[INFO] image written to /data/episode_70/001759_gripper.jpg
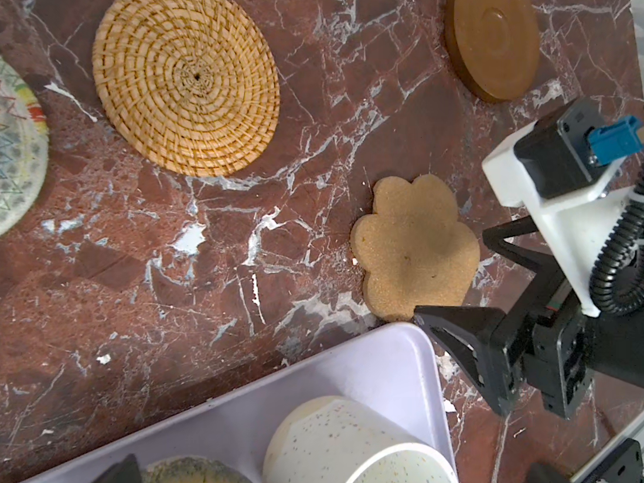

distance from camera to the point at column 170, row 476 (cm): 18.4
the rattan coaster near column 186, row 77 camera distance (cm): 24.1
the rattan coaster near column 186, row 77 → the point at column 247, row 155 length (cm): 5.4
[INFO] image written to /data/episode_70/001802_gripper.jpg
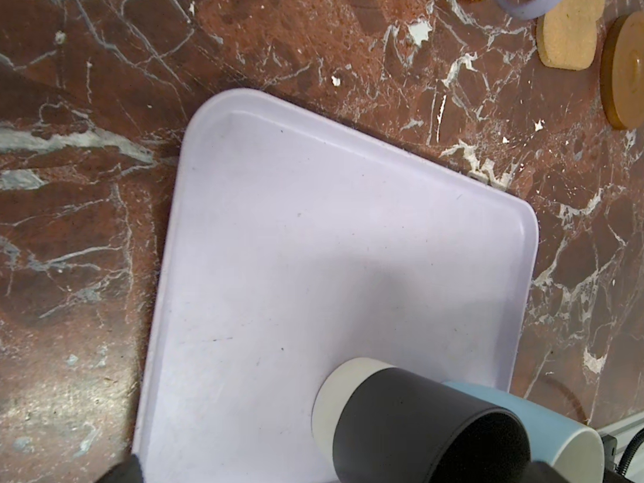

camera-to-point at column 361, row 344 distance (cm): 26.9
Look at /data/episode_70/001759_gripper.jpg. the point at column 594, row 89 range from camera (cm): 43.7
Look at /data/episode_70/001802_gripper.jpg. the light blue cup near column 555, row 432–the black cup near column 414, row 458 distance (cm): 11.2
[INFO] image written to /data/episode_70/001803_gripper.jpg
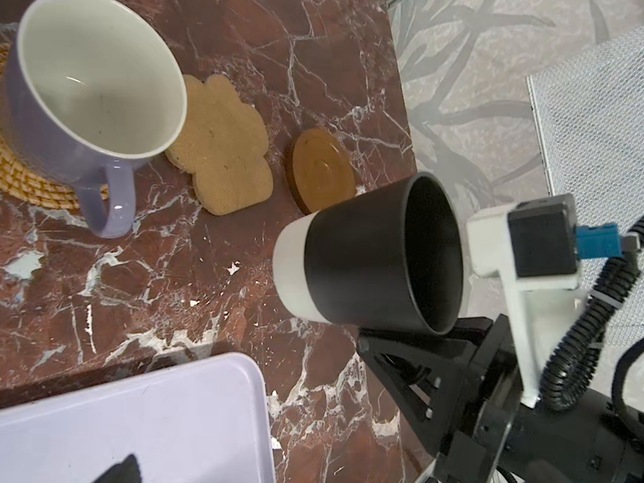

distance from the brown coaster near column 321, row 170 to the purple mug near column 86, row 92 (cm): 25.0
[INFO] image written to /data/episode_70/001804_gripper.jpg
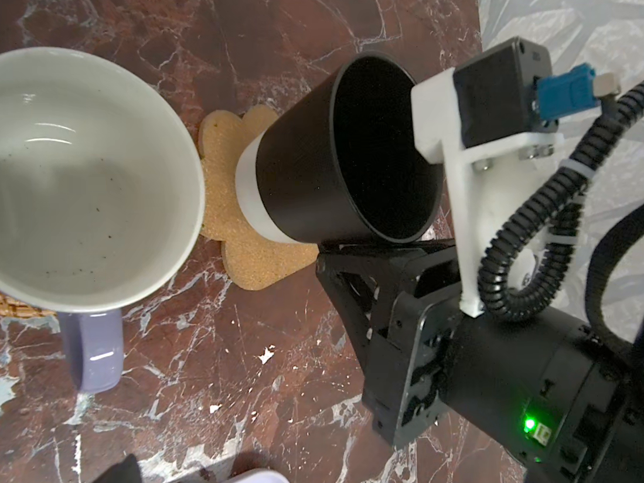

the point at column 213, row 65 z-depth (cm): 28.6
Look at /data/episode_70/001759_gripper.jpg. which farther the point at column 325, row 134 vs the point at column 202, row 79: point at column 325, row 134
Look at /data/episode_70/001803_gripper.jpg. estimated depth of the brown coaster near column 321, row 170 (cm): 47.6
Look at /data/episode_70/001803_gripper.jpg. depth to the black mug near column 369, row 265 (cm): 21.3
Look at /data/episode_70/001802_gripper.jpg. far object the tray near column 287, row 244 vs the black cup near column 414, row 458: tray
